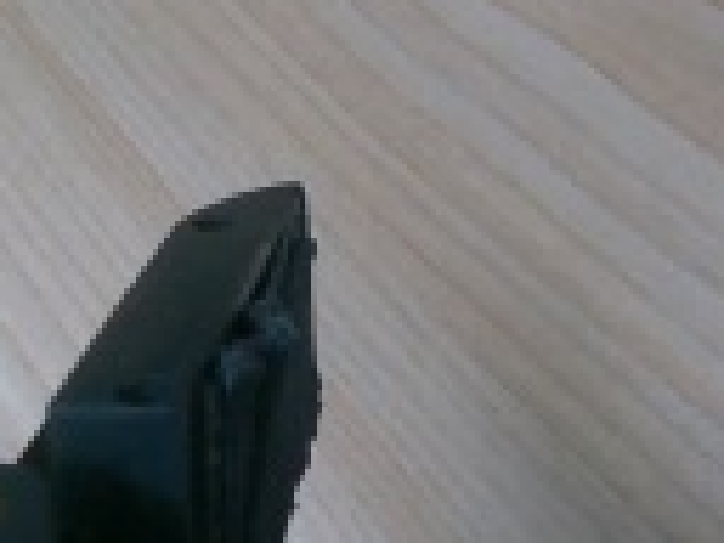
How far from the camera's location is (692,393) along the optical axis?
15.6 centimetres

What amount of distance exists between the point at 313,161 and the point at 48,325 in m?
0.04

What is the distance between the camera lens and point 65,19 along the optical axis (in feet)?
0.64

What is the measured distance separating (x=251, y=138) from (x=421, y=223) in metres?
0.03

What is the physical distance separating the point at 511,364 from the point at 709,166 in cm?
3.9

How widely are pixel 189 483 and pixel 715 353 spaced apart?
0.10m

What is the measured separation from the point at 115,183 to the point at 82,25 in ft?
0.09

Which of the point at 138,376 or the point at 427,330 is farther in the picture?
the point at 427,330

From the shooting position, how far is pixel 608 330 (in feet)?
0.53

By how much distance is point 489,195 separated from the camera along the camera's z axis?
0.17m

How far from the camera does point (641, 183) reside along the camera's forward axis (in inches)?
6.55

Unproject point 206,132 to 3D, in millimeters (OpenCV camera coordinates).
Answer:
(-22, -21, 184)

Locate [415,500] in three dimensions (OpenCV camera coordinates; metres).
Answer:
(0.007, 0.029, 0.160)

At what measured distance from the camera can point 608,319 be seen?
161 mm

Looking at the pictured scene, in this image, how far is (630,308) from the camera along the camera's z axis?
161 mm

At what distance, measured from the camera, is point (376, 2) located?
0.18 meters

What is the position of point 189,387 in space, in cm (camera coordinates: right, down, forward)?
(-1.0, 0.6, 7.2)

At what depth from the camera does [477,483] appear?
159mm
